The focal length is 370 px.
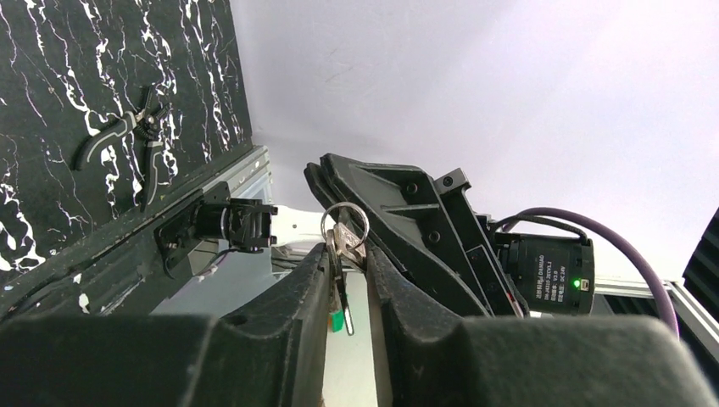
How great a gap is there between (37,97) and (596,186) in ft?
2.93

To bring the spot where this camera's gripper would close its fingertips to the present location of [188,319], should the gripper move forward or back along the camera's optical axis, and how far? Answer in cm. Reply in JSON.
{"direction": "back", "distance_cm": 11.6}

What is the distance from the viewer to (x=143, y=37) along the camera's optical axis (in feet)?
1.63

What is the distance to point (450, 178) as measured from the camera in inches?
8.48

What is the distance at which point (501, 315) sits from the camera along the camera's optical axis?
0.19 m

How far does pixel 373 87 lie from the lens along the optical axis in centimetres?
74.3

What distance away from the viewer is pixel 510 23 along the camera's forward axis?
629 mm

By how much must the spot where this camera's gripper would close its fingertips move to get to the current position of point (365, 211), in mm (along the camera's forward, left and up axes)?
(10, -8, 16)

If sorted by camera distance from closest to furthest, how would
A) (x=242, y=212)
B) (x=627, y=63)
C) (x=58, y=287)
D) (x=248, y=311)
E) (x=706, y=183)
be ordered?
(x=248, y=311), (x=58, y=287), (x=242, y=212), (x=627, y=63), (x=706, y=183)

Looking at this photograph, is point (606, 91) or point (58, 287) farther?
point (606, 91)

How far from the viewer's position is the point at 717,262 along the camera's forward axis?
1683 mm

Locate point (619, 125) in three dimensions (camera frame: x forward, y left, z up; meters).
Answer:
(0.667, -0.491, 0.151)

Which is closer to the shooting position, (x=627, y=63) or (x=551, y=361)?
(x=551, y=361)

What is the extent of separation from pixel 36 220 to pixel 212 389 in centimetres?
46.0

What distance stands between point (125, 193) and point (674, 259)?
1.03 meters

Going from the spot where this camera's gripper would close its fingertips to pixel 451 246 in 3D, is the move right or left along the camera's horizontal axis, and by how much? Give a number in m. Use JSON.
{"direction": "right", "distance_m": 0.056}

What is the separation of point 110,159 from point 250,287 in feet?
1.51

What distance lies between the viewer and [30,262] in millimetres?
370

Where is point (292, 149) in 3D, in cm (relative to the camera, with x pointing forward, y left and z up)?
(85.4, 13.9, 13.3)

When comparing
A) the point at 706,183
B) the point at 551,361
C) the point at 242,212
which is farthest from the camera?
the point at 706,183

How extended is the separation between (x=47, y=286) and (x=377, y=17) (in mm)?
649

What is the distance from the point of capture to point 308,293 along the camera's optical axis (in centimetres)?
9.2

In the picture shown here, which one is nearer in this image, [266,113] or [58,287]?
[58,287]

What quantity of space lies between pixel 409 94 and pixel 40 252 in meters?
0.63

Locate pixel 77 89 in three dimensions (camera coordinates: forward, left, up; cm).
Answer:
(41.0, 31.2, 13.3)

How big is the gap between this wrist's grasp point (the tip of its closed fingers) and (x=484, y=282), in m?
0.09

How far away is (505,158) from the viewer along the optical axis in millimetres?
746
